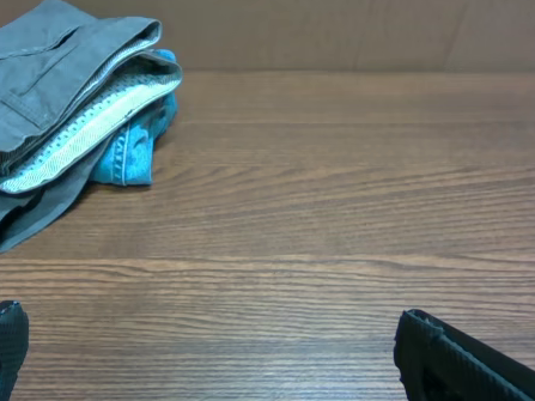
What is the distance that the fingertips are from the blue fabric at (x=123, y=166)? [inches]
11.2 inches
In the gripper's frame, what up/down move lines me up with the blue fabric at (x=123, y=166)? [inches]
2.8 inches down
